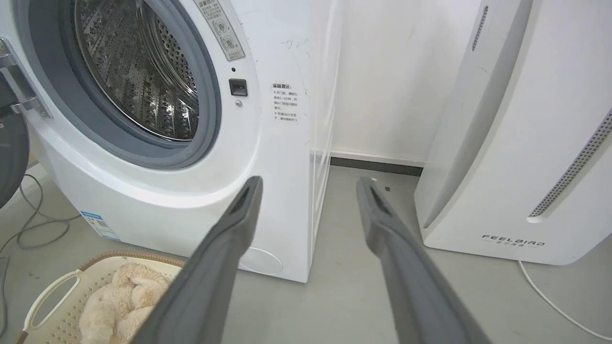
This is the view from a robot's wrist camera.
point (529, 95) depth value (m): 0.361
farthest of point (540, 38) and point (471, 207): point (471, 207)
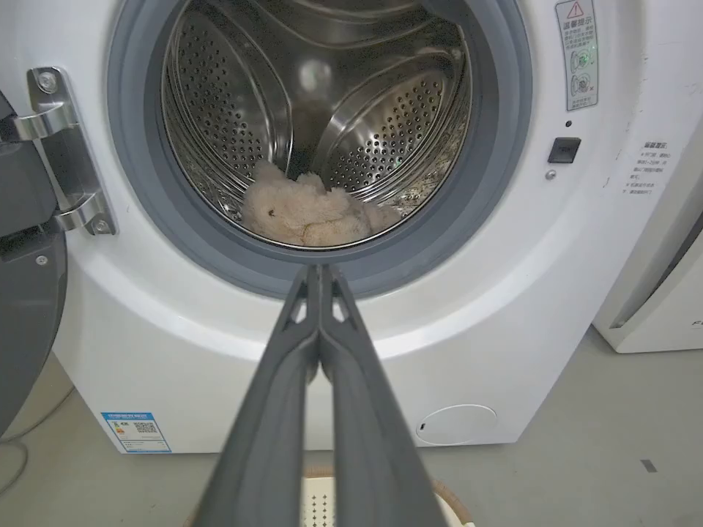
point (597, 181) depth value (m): 0.323
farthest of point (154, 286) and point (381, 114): point (381, 114)
